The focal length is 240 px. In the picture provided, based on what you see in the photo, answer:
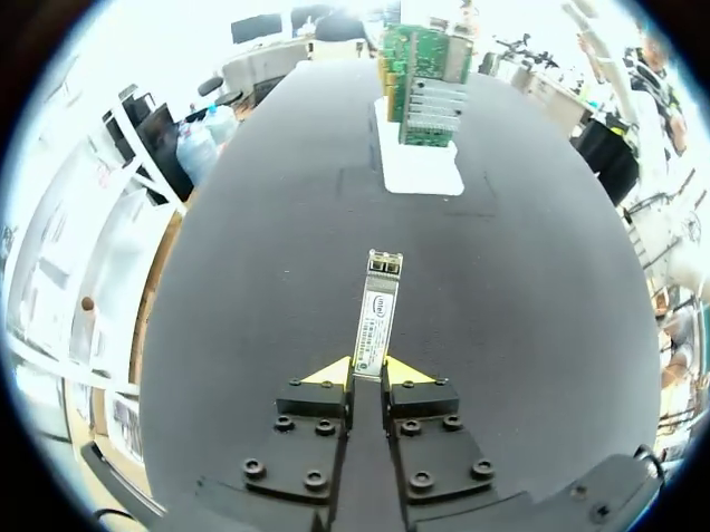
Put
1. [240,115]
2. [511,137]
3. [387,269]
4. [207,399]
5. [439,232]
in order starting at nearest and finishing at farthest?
1. [387,269]
2. [207,399]
3. [439,232]
4. [511,137]
5. [240,115]

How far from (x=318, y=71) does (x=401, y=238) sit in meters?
0.570

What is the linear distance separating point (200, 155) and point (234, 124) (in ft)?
1.279

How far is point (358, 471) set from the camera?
10.8 centimetres

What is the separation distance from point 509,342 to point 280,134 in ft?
1.186

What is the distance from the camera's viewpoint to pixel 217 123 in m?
1.203

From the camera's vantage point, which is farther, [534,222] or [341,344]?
[534,222]

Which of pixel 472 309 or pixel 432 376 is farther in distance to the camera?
pixel 472 309

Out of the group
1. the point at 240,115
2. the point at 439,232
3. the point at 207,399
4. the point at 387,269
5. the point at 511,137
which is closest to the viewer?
the point at 387,269

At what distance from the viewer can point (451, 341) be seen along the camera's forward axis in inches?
5.85

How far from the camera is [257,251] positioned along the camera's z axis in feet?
0.624

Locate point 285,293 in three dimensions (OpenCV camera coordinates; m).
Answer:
(-0.053, 0.021, 0.171)

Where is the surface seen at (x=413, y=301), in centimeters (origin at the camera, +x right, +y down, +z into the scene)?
(4.2, 2.6, 16.5)

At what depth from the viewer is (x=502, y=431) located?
0.111 metres

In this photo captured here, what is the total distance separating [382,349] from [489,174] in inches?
9.70

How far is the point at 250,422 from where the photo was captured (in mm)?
124

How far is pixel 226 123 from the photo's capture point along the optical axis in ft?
4.119

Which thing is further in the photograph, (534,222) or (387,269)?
(534,222)

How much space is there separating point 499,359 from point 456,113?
0.209 m

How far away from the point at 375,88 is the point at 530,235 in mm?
394

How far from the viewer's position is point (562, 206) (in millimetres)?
211

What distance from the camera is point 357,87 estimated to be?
37.1 centimetres

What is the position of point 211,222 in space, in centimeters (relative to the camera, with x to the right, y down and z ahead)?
(-15.1, -4.6, 21.1)
